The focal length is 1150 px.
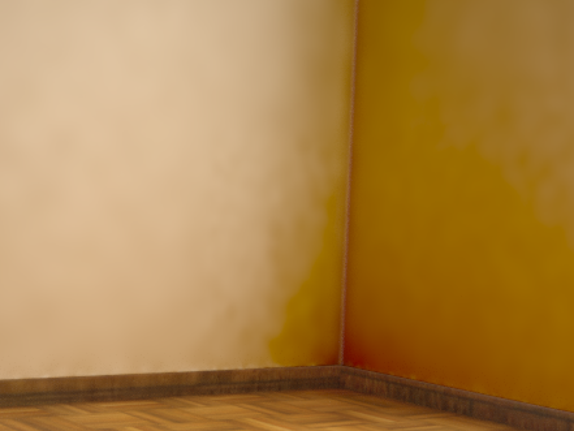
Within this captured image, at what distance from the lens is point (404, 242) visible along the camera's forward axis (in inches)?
201

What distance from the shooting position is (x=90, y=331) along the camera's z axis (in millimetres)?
4534

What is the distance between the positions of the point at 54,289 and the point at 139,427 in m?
0.68

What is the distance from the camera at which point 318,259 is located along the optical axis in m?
5.29

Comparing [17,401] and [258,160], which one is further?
[258,160]

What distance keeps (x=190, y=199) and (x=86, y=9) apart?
91cm

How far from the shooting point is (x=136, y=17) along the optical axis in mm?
4613

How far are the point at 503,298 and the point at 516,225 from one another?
295mm

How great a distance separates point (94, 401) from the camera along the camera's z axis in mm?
4538

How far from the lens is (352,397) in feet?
16.7

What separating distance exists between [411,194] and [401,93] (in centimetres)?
46

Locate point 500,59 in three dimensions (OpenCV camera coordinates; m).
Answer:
(0.87, -0.64, 4.73)

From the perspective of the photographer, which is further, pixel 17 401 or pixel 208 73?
pixel 208 73

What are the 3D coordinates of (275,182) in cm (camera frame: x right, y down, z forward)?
(-5, -15, 511)

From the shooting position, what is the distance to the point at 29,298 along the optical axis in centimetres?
436

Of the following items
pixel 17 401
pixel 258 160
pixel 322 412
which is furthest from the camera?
pixel 258 160

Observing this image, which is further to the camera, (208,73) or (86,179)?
(208,73)

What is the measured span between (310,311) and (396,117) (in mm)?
954

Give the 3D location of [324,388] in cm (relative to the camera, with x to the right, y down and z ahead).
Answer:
(16, 77, 529)

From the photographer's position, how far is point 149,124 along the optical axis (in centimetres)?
467

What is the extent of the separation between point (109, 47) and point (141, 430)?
151cm

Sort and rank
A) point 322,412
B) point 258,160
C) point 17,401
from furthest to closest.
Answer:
point 258,160, point 322,412, point 17,401

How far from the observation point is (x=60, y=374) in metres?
4.46
